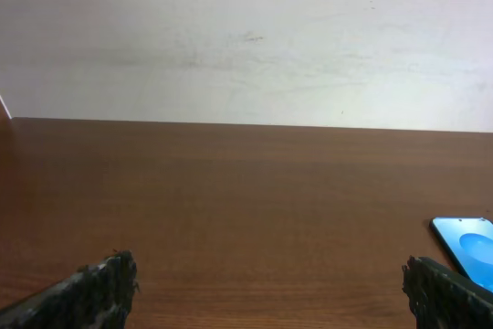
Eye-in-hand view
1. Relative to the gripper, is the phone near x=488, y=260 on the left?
No
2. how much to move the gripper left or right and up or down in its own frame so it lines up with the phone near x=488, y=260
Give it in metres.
Right 0.229 metres, down 0.158 metres
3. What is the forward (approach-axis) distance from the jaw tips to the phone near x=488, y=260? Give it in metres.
0.168 metres
